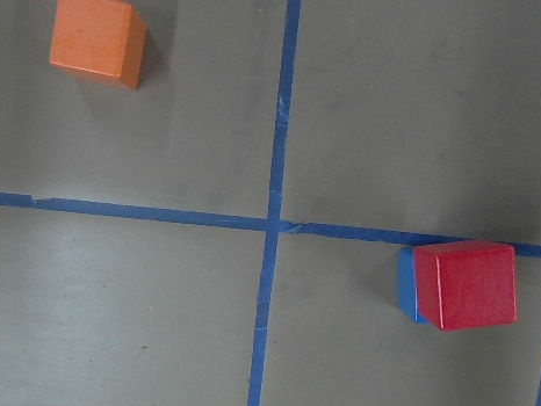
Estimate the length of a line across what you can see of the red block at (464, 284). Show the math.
Physical size ~ 6.3 cm
Opposite edges: (416, 289), (514, 279)
Size in the image = sqrt((514 - 416)**2 + (289 - 279)**2) = 99 px
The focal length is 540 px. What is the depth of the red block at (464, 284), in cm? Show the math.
Distance = focal length * physical size / size in the image = 540 * 6.3 / 99 = 34.4 cm
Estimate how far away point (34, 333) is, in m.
0.440
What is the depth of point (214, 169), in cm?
41.8
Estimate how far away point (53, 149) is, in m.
0.417
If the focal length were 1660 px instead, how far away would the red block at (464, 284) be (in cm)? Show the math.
Distance = focal length * physical size / size in the image = 1660 * 6.3 / 99 = 105.6 cm
